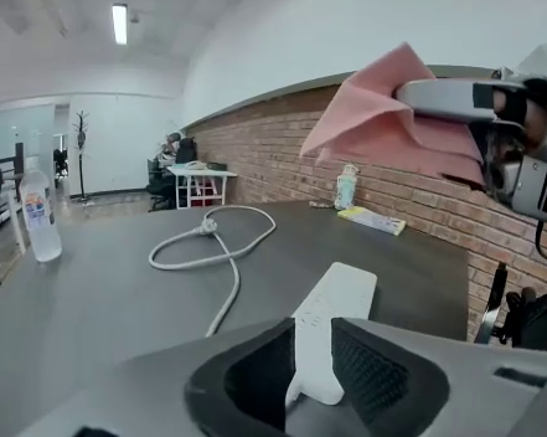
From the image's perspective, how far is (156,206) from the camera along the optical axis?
10.437 feet

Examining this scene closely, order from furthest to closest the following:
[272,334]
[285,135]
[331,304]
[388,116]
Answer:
[285,135] → [331,304] → [388,116] → [272,334]

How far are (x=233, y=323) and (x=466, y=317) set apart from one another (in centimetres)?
39.9

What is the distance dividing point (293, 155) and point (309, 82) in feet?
1.637

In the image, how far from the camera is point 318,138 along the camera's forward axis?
137mm

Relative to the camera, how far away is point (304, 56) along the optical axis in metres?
0.952

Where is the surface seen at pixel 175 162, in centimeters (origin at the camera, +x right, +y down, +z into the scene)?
(-162.6, -92.0, 296.5)

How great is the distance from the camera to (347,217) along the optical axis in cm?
73.9

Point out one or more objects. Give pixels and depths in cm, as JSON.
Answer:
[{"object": "long white plastic power strip", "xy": [333, 310], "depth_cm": 21.7}]

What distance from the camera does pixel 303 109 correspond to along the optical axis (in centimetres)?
118.4

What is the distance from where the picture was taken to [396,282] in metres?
0.322

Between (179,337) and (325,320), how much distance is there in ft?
0.593

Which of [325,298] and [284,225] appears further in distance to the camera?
[284,225]

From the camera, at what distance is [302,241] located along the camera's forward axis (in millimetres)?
500

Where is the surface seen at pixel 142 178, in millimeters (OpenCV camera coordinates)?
(-3202, -973, 4210)

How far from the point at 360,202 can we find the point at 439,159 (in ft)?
2.820

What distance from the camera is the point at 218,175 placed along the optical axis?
6.502 feet
